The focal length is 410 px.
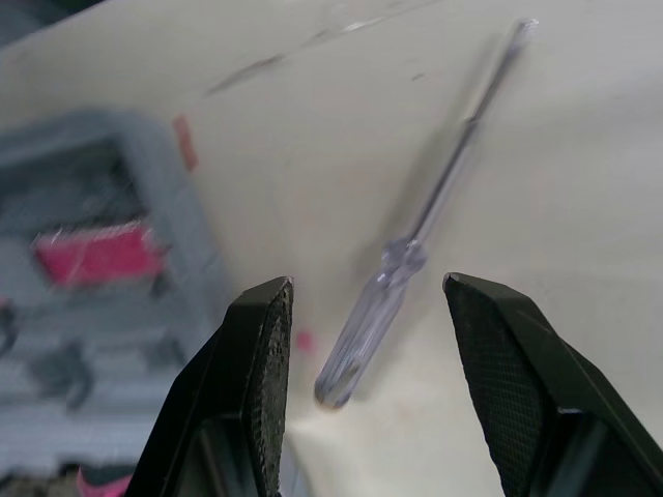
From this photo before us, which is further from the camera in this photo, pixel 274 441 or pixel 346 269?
pixel 346 269

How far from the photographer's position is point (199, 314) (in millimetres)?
123

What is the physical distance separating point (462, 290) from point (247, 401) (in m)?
0.061

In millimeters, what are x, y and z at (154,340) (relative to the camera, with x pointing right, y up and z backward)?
(-63, -31, -141)

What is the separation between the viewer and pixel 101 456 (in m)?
0.163

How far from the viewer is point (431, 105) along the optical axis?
10.2 cm

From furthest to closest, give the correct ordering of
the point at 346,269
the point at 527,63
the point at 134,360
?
the point at 134,360 > the point at 346,269 > the point at 527,63

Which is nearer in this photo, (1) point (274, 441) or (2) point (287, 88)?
(1) point (274, 441)

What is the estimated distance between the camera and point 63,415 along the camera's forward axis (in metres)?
0.166

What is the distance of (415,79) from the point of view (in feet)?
0.332

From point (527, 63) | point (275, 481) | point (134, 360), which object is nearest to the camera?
point (275, 481)

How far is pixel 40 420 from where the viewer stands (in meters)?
0.169

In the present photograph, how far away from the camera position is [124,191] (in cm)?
11.8

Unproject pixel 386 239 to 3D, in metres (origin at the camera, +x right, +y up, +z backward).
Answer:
(0.015, 0.003, -0.115)

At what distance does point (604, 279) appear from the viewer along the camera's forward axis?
4.12 inches

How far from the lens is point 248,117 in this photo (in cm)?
11.3

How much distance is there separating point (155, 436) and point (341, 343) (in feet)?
0.249

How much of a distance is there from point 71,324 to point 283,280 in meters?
0.095

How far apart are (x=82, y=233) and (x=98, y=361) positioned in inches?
2.16

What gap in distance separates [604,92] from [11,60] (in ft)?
0.550

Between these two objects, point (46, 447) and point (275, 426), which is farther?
point (46, 447)

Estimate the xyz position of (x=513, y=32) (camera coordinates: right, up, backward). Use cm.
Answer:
(4.1, 5.1, -9.3)

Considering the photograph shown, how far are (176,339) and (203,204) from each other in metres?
0.048
